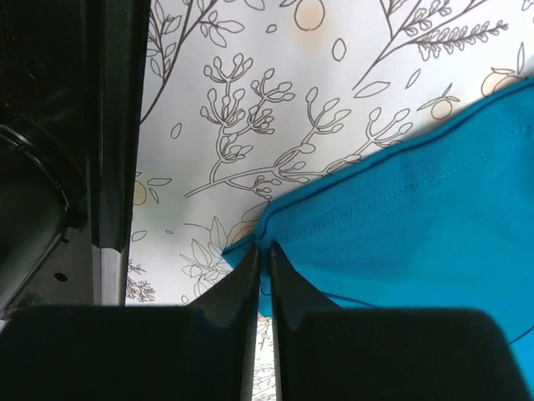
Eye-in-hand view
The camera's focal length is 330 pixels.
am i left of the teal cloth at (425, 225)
yes
